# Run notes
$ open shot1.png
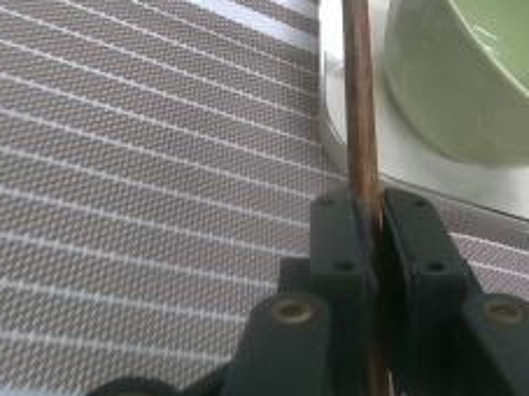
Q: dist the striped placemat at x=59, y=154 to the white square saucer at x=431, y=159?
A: 15.7 cm
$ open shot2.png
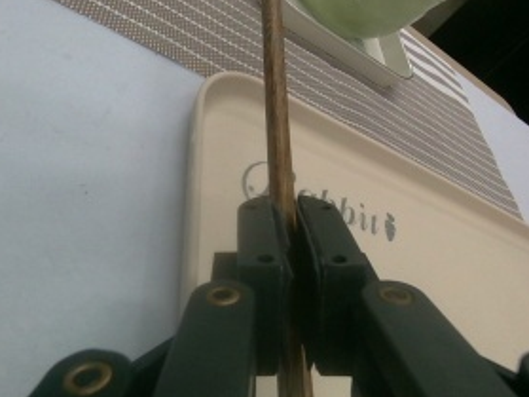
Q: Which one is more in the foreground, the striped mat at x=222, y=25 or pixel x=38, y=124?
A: pixel x=38, y=124
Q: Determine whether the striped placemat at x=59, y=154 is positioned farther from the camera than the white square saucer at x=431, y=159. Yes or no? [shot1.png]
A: no
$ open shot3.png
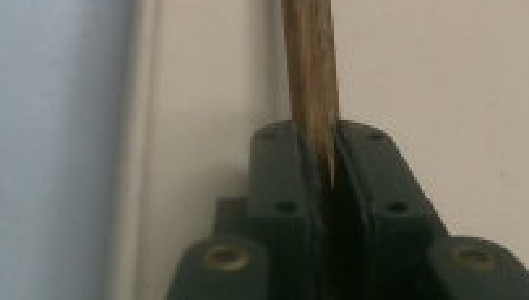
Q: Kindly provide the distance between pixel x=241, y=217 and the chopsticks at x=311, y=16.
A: 5.9 cm
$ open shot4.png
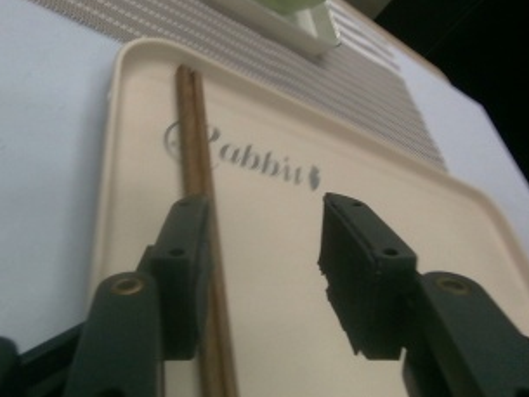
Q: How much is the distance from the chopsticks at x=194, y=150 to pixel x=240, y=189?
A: 2.9 cm
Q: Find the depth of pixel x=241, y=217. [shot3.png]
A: 8.4 cm
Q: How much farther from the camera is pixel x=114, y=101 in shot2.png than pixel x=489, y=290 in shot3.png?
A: 9.1 cm
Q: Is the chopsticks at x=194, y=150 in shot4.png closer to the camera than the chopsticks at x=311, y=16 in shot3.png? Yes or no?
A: no
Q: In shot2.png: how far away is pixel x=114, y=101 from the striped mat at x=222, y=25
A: 10.3 cm
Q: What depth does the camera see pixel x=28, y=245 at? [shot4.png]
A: 11.2 cm
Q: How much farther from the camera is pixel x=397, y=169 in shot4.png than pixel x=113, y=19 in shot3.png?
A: 19.8 cm
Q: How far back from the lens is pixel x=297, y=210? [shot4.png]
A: 20.4 cm
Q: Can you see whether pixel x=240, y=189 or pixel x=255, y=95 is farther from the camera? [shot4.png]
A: pixel x=255, y=95
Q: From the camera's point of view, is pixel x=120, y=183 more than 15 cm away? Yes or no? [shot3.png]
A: no
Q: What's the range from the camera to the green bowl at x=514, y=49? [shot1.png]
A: 25.1 cm
